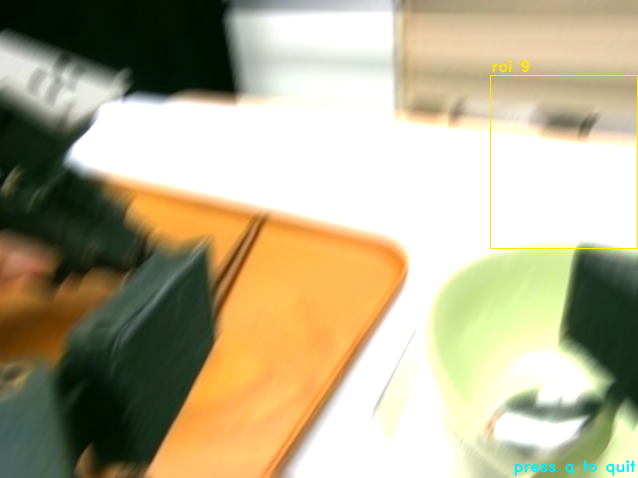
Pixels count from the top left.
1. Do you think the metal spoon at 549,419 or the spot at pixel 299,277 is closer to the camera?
The metal spoon at 549,419.
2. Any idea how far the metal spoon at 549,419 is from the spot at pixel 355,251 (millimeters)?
166 mm.
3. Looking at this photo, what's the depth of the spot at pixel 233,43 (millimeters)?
1709 mm.
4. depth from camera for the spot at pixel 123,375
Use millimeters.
65 mm.
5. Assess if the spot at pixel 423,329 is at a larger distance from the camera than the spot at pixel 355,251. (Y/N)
N.
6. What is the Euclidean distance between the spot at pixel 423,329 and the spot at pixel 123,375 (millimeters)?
104 mm.
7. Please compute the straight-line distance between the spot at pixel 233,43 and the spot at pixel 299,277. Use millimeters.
1661 mm.
